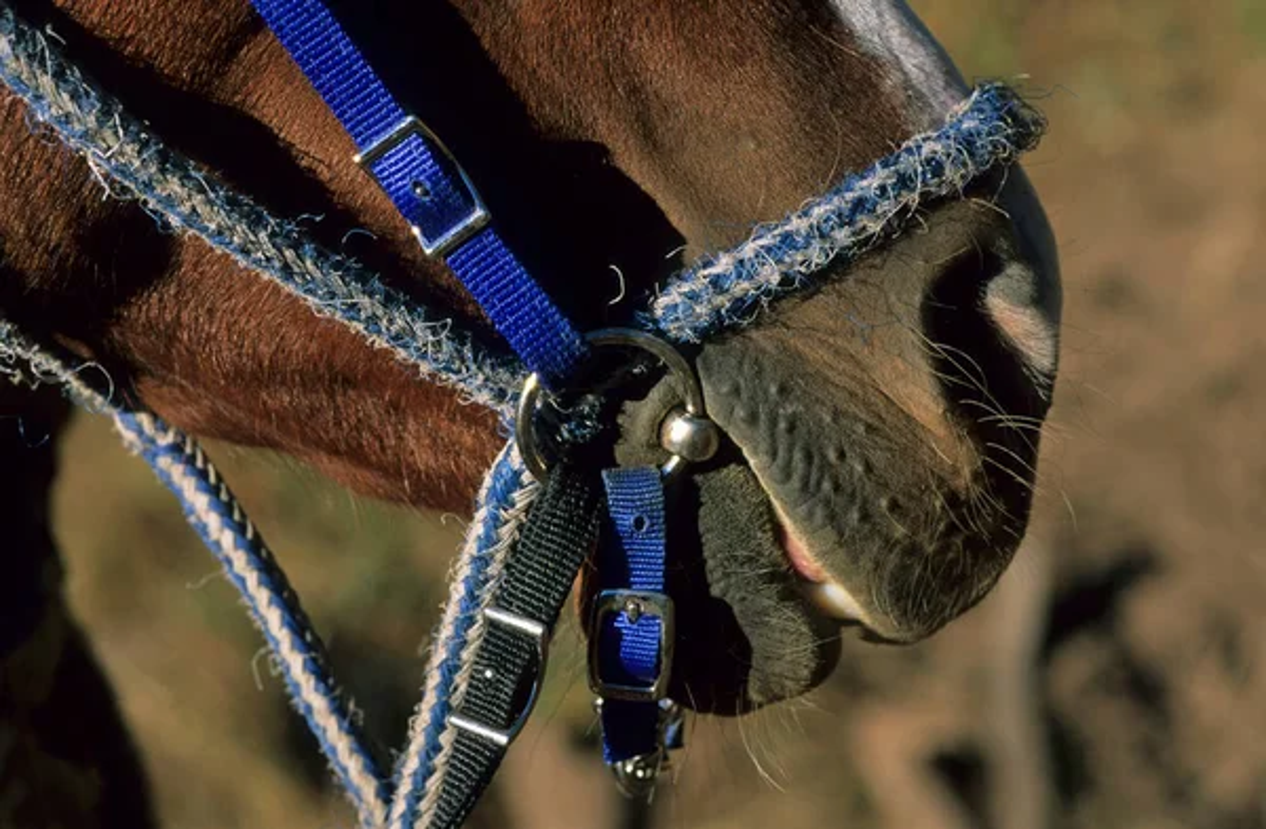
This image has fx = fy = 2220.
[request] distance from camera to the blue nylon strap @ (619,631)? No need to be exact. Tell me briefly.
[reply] Its depth is about 84 centimetres.
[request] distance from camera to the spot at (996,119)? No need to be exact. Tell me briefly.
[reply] Its depth is about 82 centimetres.
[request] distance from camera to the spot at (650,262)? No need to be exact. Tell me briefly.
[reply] Its depth is about 82 centimetres.
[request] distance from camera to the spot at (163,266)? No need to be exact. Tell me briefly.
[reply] Its depth is about 84 centimetres.
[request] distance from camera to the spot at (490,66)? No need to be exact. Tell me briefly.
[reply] Its depth is about 80 centimetres.
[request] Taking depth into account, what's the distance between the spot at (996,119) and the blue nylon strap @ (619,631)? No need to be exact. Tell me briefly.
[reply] I get 24 centimetres.
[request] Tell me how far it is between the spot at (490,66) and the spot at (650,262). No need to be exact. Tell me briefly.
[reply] About 9 centimetres apart.
